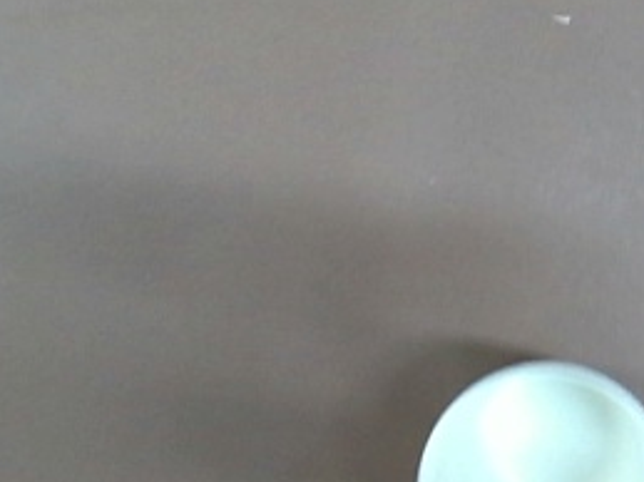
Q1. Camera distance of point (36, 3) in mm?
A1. It's roughly 393 mm from the lens.

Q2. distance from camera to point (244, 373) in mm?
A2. 377 mm from the camera.

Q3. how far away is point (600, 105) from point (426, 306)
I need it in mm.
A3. approx 96 mm

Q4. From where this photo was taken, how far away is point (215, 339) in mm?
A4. Maybe 379 mm.

